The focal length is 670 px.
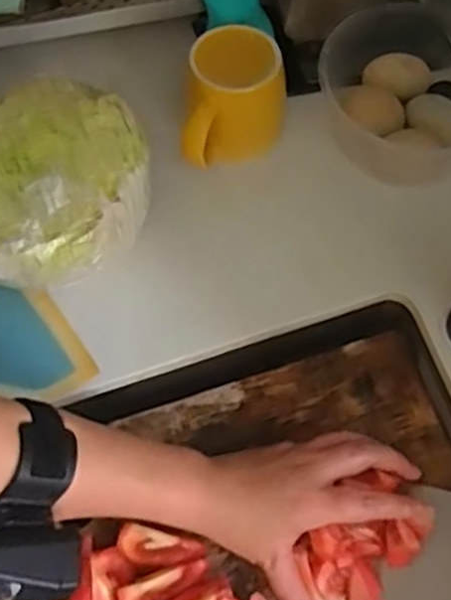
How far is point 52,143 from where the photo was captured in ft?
1.49

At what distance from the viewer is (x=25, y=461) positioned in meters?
0.39

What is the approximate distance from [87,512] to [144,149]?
234 mm

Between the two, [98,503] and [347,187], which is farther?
[347,187]

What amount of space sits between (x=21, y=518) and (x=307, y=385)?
23.8cm

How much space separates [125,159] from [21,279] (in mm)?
102

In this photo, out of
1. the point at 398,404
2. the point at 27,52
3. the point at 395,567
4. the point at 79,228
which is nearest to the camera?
the point at 79,228

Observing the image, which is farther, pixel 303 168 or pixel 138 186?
pixel 303 168

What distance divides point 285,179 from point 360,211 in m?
0.08

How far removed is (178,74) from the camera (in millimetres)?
633

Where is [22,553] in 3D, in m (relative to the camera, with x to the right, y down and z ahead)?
(-0.104, 0.129, 0.384)

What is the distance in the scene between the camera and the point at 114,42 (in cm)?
61.4

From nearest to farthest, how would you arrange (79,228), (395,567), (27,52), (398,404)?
(79,228) → (395,567) → (398,404) → (27,52)

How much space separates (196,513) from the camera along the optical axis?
1.523 ft

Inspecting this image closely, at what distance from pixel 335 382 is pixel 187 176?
24.0 centimetres

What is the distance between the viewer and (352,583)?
0.49 m

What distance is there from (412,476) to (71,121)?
34.6 cm

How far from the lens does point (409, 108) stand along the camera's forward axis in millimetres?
561

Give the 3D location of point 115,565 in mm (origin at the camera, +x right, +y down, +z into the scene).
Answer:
(-71, 173, 487)

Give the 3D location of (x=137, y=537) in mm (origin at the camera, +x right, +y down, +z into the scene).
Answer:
(-57, 155, 484)

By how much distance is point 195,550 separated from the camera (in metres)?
0.49

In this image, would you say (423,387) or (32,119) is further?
(423,387)

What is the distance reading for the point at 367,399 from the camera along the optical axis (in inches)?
21.47
